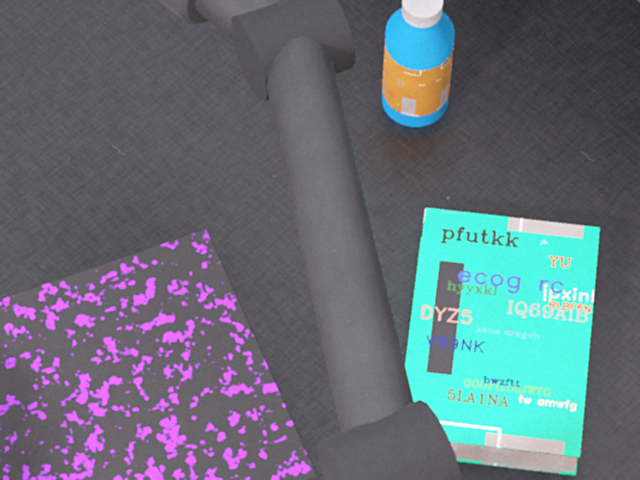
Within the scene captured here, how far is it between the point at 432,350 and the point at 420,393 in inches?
1.43

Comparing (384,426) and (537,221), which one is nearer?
(384,426)

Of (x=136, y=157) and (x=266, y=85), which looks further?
(x=136, y=157)

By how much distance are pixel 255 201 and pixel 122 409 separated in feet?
0.662

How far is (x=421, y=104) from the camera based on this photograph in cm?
209.0

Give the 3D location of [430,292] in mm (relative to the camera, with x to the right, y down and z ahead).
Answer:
(81, 39, 2007)

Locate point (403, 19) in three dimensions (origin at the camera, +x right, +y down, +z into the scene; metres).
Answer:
(0.062, -0.164, 2.029)

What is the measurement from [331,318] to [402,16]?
44.7cm

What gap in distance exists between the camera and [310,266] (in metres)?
1.678

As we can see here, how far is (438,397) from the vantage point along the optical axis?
1.964 m

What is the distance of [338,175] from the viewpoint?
1711mm

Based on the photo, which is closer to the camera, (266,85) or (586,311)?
(266,85)

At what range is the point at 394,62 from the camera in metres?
2.055

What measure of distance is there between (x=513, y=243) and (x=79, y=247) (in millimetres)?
326

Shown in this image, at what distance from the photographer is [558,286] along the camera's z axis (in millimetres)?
2011

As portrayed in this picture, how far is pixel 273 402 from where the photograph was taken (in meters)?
1.993

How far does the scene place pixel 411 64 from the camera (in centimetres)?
204.4
